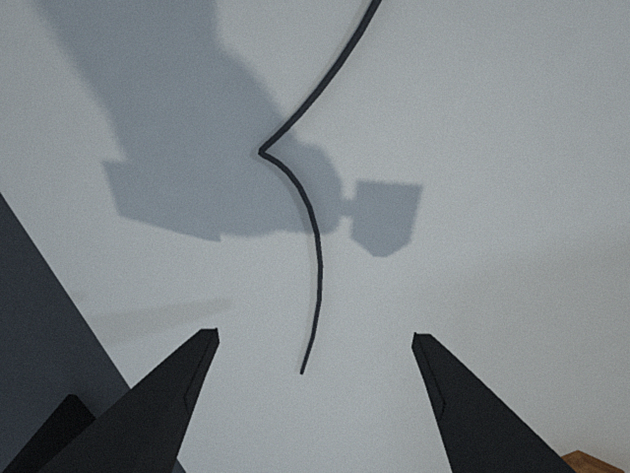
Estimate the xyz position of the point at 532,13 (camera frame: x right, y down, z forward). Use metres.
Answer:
(0.091, -0.094, 0.126)

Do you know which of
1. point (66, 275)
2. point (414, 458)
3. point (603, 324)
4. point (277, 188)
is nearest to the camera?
point (277, 188)

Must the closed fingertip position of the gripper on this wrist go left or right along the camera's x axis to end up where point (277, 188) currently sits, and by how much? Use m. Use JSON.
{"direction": "left", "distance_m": 0.023}

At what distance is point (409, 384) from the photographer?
0.267 m

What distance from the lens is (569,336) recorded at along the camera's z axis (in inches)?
8.45

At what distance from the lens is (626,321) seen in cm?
20.2

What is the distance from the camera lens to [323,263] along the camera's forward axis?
0.685 ft

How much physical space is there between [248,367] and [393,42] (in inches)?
10.87

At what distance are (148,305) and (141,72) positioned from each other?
0.600 feet

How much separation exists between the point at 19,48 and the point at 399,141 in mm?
208

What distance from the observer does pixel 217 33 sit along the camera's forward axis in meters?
0.144

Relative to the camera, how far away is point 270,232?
7.90 inches

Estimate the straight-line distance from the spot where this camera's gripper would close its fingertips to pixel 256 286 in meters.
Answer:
0.093

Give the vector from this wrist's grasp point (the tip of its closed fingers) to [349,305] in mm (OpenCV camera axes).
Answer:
(26, 3, 79)

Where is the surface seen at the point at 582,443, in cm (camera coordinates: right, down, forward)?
(24.9, 19.3, 28.0)

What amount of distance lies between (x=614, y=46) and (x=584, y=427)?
30.6cm

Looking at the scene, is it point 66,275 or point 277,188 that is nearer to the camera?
point 277,188

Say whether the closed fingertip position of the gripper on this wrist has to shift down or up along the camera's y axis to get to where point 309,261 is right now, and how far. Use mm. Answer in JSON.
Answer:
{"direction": "up", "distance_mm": 32}

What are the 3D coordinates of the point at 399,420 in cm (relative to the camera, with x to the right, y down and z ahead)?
(8.4, 18.2, 29.8)

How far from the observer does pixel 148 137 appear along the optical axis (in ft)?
0.580

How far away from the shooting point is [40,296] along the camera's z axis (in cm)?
164.0

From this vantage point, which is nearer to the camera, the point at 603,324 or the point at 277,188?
the point at 277,188

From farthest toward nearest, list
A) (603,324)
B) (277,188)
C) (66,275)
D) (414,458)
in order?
(414,458) → (66,275) → (603,324) → (277,188)

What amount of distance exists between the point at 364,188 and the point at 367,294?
8.2cm

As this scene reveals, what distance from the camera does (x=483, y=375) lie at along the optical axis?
248 mm

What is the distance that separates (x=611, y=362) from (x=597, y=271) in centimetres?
9.3

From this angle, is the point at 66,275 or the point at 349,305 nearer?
the point at 349,305
